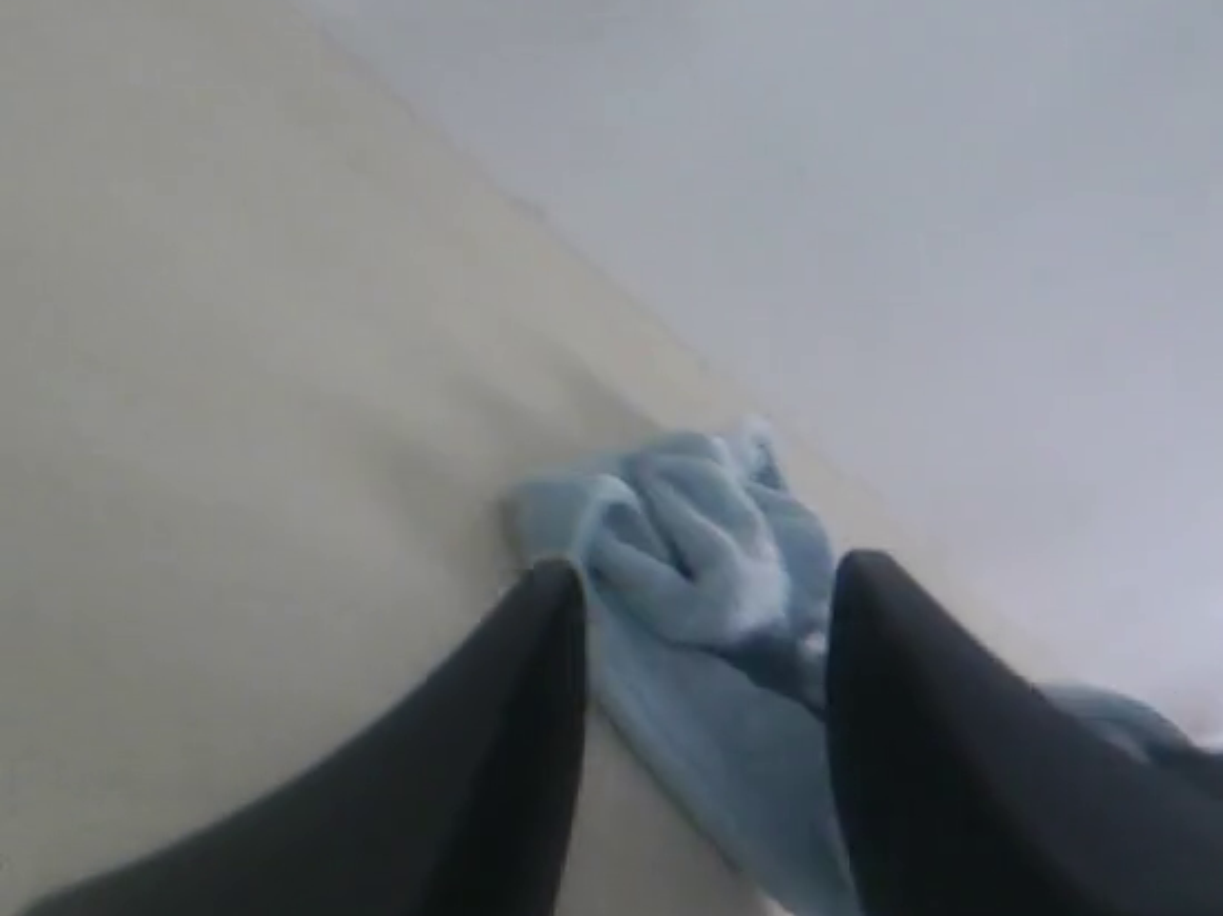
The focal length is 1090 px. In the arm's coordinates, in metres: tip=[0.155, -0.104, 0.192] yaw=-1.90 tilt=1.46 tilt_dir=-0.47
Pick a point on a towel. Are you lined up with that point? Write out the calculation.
Towel: pixel (714, 579)
Spot straight below the gripper: below the picture
Offset right in the picture ~ 0.213 m
Offset up in the picture ~ 0.330 m
Picture right, in the arm's axes = (cos(yaw), sin(yaw)) = (cos(-1.90), sin(-1.90)) = (-0.323, -0.946)
Picture up, in the arm's axes = (-sin(yaw), cos(yaw)) = (0.946, -0.323)
Move = offset right * picture right + offset up * picture up = 0.213 * (-0.323, -0.946) + 0.330 * (0.946, -0.323) = (0.243, -0.308) m
Goal = tip + move = (0.155, -0.104) + (0.243, -0.308) = (0.398, -0.412) m
Distance to move = sqrt(0.243**2 + (-0.308)**2) = 0.392 m
Lined up (within 0.02 m)? 0.392 >= 0.02, so no
